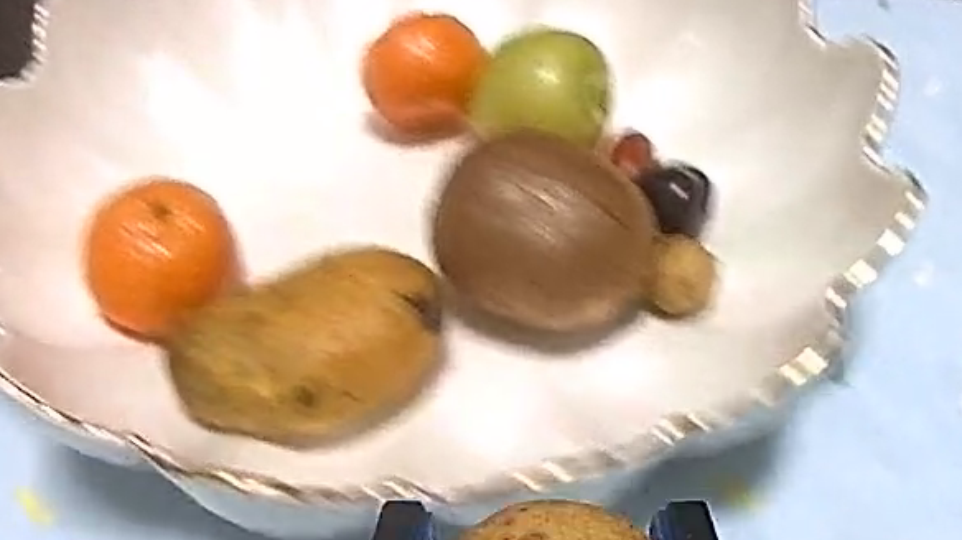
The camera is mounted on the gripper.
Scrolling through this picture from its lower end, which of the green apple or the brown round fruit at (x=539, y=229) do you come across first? the brown round fruit
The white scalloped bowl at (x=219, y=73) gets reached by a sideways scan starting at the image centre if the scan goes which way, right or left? left
